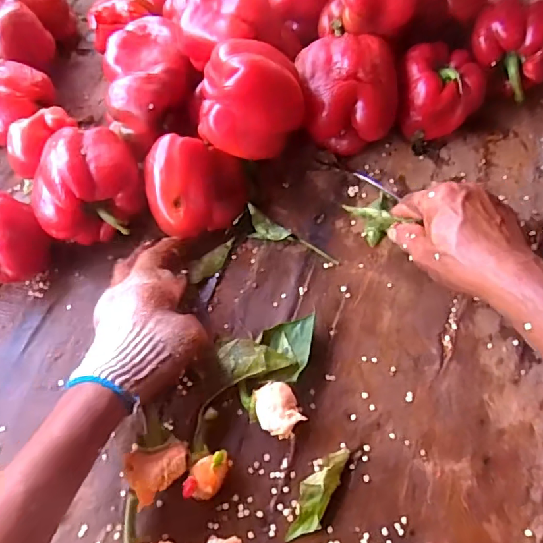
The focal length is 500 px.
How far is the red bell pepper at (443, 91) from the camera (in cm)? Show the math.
Endpoints: (436, 41), (436, 139)
Physical span ≈ 10.2 cm
Span in the image = 139 - 41 = 98 px
Distance = focal length · physical span / span in the image = 500 · 10.2 / 98 = 52.0 cm
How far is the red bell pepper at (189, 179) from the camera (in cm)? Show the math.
Endpoints: (144, 185), (247, 185)
Physical span ≈ 9.8 cm
Span in the image = 247 - 144 = 103 px
Distance = focal length · physical span / span in the image = 500 · 9.8 / 103 = 47.6 cm
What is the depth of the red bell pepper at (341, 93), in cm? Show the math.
Endpoints: (346, 32), (346, 155)
Physical span ≈ 12.6 cm
Span in the image = 155 - 32 = 123 px
Distance = focal length · physical span / span in the image = 500 · 12.6 / 123 = 51.2 cm
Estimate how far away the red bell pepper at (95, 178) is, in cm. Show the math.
Endpoints: (89, 127), (89, 245)
Physical span ≈ 11.1 cm
Span in the image = 245 - 127 = 118 px
Distance = focal length · physical span / span in the image = 500 · 11.1 / 118 = 47.0 cm
